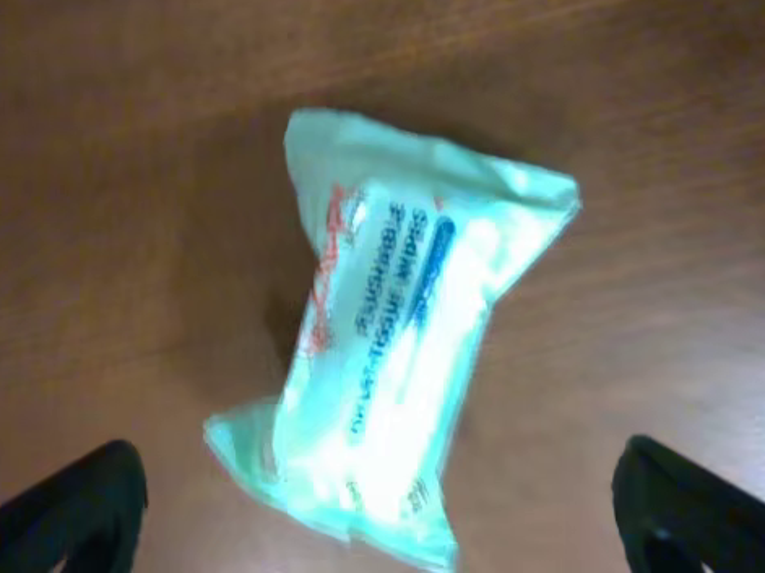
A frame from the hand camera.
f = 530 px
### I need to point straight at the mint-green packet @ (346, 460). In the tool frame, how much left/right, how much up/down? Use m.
Left by 0.012 m, down by 0.032 m

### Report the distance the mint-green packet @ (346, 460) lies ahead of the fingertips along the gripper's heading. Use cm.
3.4 cm

